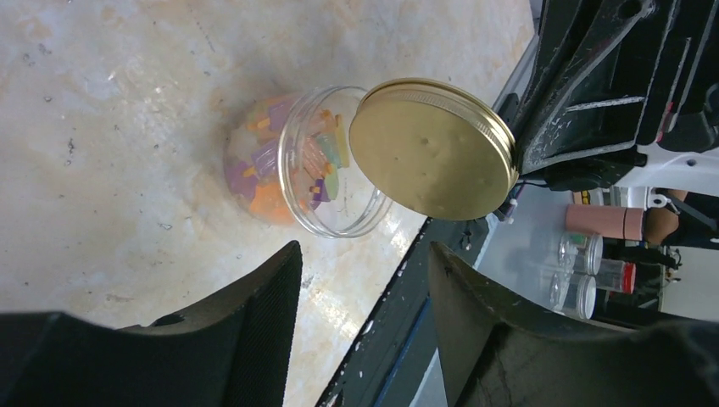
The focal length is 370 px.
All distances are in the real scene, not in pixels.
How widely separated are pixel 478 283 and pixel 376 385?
0.266m

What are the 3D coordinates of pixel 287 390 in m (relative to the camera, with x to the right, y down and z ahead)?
(-0.055, 0.130, 0.254)

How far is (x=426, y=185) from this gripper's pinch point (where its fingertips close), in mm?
52

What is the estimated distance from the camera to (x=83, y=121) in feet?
0.516

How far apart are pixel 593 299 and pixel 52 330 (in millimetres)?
870

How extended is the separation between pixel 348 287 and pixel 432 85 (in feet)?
0.620

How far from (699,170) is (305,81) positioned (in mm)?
368

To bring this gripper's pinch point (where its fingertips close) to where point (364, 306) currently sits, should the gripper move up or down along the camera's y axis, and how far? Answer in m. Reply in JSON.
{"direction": "down", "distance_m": 0.068}

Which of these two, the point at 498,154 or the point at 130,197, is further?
the point at 130,197

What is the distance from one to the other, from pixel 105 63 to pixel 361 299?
0.234 metres

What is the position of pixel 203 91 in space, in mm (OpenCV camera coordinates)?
(-87, -60, 195)

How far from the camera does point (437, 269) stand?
129mm

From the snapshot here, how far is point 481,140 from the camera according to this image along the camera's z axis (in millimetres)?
148

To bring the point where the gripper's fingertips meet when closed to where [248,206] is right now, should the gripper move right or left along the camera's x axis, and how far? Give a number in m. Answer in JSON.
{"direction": "left", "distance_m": 0.068}

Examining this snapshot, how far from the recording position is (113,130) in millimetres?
166

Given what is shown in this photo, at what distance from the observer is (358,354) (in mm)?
307

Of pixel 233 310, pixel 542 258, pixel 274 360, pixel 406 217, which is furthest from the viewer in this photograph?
pixel 542 258

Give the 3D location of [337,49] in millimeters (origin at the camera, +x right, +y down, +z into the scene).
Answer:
(-21, -112, 266)

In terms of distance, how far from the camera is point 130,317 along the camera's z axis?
0.177 meters

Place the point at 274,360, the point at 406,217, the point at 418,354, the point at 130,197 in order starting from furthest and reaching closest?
the point at 418,354, the point at 406,217, the point at 130,197, the point at 274,360

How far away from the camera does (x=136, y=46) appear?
170mm

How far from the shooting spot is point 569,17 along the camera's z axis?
6.53 inches

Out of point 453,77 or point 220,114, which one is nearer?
point 220,114

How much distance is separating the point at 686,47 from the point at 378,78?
0.195 m

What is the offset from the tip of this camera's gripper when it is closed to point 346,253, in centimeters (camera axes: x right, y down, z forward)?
(-1.5, 2.0, 14.0)

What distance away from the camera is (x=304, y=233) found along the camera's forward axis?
25.6 cm

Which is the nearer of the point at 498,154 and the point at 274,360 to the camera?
the point at 274,360
